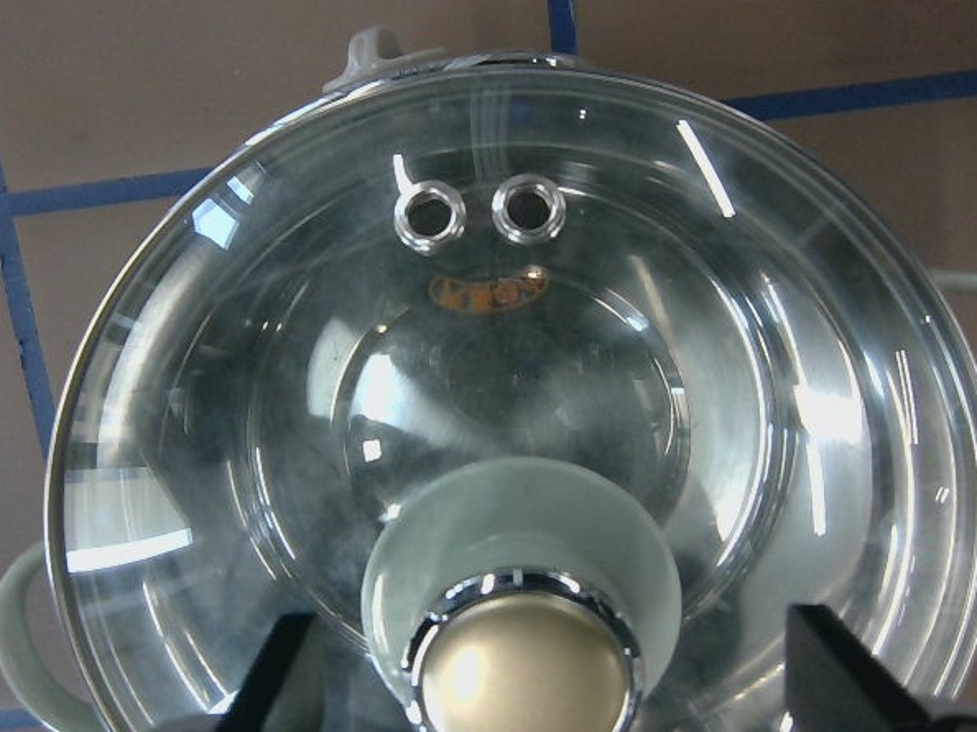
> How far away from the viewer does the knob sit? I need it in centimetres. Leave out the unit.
13.8
